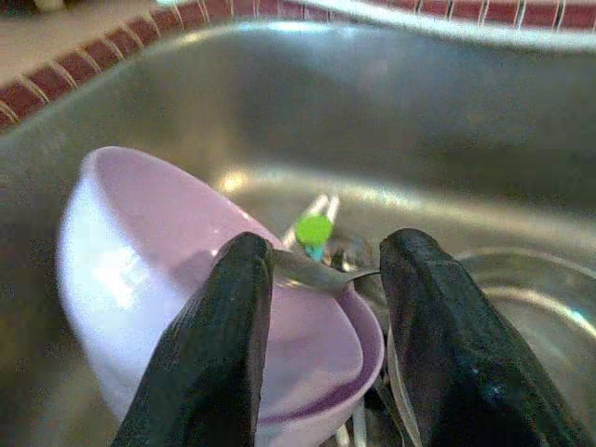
**Range to the point at (x=571, y=167)?
(A) 0.37 meters
(B) 0.23 meters**
(B)

**whether the point at (x=586, y=87) is farther from the viewer than the point at (x=121, y=91)
(A) No
(B) Yes**
(A)

**Measure how far the point at (x=121, y=91) and the point at (x=586, y=87) are from each other.
(A) 0.27 meters
(B) 0.54 meters**
(A)

**distance from the point at (x=133, y=14) to the point at (x=434, y=28)?
(A) 0.15 meters
(B) 0.21 meters**
(B)

**Range to the point at (x=562, y=285)?
(A) 0.38 meters
(B) 0.23 meters**
(B)

**what is distance of the point at (x=434, y=28) to the camera
(A) 0.51 meters
(B) 0.22 meters
(C) 0.33 meters
(D) 0.79 meters**
(B)

**Find the depth of the point at (x=133, y=14).
(A) 0.27 meters
(B) 1.06 meters
(C) 0.67 meters
(D) 0.42 meters**
(A)

